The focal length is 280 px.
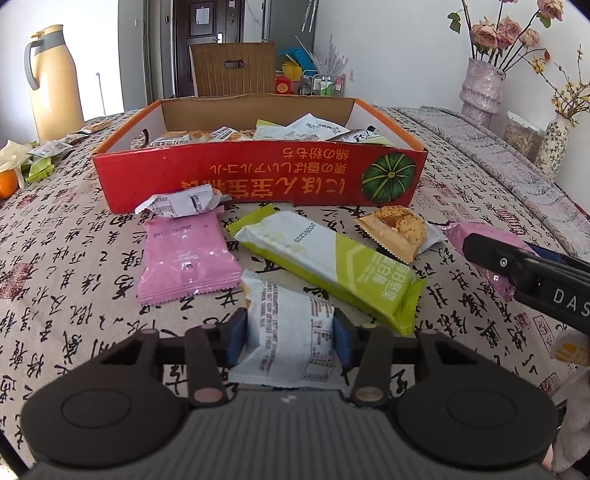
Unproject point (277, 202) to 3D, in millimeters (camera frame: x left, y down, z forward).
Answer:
(12, -43, 268)

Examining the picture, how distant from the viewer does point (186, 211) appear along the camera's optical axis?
19.9 centimetres

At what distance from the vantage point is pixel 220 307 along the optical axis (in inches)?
6.88

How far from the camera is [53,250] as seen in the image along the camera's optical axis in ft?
0.649

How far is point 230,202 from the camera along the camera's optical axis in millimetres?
255

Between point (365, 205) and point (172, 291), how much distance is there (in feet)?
0.662

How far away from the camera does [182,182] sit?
0.754 feet

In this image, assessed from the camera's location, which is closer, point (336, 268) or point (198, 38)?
point (336, 268)

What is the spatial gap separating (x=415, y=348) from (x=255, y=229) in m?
0.142

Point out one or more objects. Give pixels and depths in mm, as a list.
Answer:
- table (74, 295): 165 mm
- white snack packet (288, 332): 118 mm

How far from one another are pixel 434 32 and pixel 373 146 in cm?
115.5

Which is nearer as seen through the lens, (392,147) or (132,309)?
(132,309)

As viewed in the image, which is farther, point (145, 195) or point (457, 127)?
point (457, 127)

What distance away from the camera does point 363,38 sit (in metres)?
1.411

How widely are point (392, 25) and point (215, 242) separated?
161.2cm

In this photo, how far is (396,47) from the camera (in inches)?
43.12

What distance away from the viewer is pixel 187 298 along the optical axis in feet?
0.583

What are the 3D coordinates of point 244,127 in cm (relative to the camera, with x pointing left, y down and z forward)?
(7.3, -19.2, 41.3)
